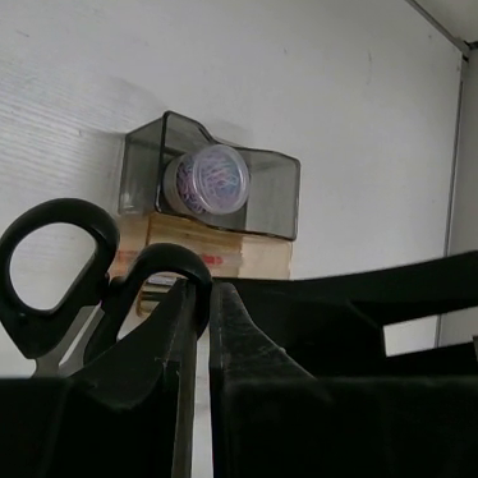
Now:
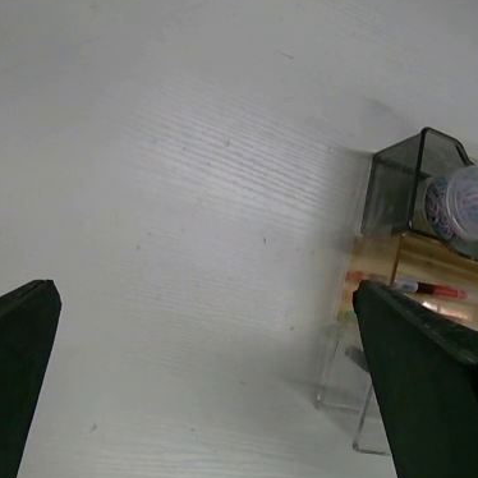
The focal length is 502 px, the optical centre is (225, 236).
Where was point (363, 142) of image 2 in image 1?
[115, 123]
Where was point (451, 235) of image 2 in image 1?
[201, 210]
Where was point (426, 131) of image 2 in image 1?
[167, 114]
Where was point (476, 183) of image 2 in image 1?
[219, 160]
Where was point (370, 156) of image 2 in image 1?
[122, 137]
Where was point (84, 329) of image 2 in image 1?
out of view
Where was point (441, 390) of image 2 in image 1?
on the gripper
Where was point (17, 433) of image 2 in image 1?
on the gripper
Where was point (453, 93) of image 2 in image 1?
[199, 73]
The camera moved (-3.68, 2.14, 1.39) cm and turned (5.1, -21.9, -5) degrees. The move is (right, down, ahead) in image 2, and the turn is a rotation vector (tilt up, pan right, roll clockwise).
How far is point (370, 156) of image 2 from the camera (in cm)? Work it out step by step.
Match in image 1: (122, 137)
Lens distortion: small
Corrected for the turn = (122, 137) rotated by (-5.1, 21.9, 5) degrees = (323, 183)
Parallax in x = 323 - 370 = -47 px
Pixels from centre = 323 - 225 = 98 px
Depth = (focal length × move right - pixels from centre × move ahead) / parallax = (502 × (-3.68) - 98 × 1.39) / (-47) = (-1847.36 - 136.22) / (-47) = -1983.58 / (-47) = 42.2 cm
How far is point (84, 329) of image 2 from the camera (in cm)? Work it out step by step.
Match in image 1: out of view, so can't triangulate
Depth ≈ 34.3 cm
